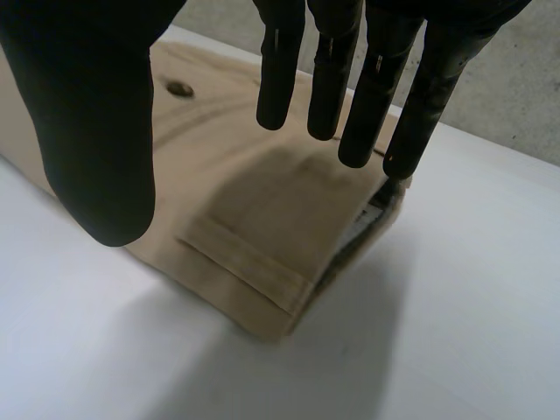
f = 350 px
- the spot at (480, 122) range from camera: 56.3 cm
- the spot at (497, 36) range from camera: 51.0 cm
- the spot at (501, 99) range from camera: 53.8 cm
